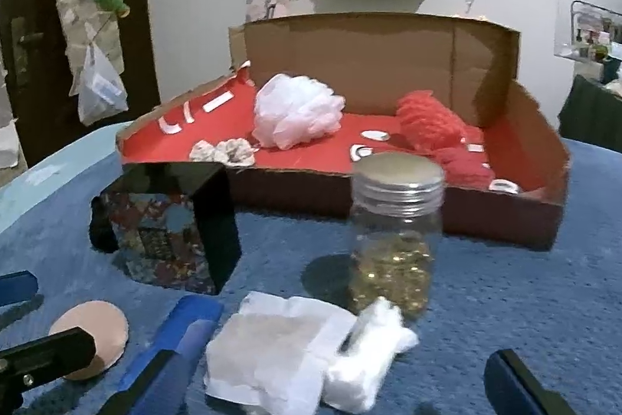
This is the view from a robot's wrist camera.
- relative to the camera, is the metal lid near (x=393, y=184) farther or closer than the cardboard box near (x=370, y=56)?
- Closer
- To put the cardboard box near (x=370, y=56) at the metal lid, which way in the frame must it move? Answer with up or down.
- Down
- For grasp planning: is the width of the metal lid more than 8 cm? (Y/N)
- N
